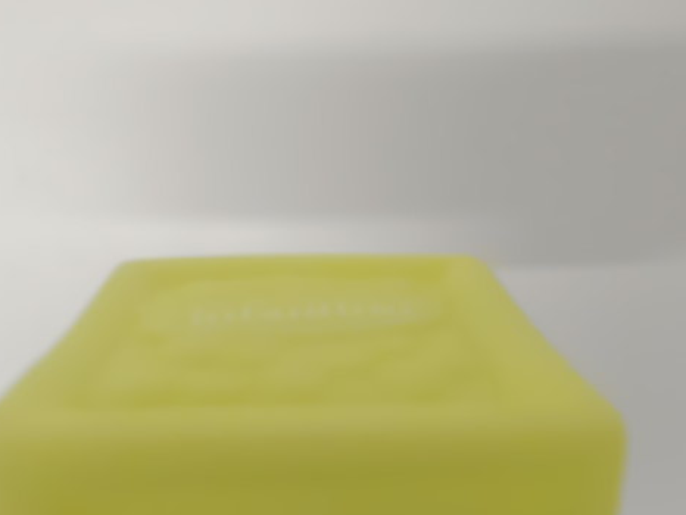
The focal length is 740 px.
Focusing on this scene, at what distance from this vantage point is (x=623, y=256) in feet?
0.787

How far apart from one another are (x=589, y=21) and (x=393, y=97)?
59 millimetres

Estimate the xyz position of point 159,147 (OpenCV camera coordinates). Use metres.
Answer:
(-0.055, -0.033, 0.223)

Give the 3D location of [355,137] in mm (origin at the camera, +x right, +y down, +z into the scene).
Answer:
(4, -36, 225)

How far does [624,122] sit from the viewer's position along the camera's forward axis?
228 mm

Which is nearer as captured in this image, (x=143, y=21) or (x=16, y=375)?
(x=143, y=21)

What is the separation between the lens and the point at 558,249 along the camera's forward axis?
238mm

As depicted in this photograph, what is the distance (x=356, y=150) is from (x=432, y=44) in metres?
0.037

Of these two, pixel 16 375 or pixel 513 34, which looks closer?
pixel 513 34

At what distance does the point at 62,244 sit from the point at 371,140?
0.101m

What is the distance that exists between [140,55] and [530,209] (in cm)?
12.5

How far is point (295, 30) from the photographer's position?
8.50 inches

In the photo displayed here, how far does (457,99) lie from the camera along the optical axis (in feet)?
0.733

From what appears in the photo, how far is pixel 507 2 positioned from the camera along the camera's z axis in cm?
21.7

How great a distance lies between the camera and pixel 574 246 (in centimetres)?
23.8

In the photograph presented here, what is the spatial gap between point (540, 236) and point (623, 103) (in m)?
0.045

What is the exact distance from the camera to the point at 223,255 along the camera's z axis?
0.759 ft

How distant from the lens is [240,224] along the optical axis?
0.755ft

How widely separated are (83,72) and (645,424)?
0.213 metres

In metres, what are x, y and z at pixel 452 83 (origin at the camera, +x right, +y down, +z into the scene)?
(0.032, -0.051, 0.222)
